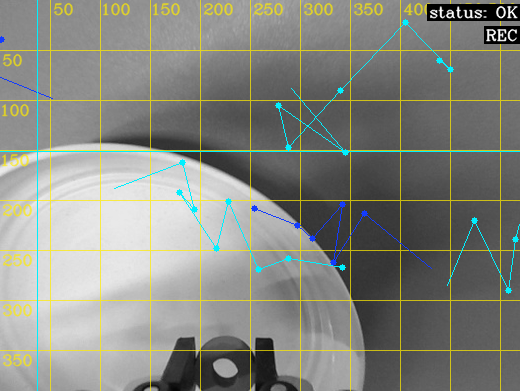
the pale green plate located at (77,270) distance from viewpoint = 18 cm
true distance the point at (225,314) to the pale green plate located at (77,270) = 7 cm
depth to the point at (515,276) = 17 cm
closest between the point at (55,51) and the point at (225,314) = the point at (55,51)
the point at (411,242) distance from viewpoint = 16 cm
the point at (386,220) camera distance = 16 cm
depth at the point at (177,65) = 15 cm
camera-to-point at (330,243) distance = 17 cm
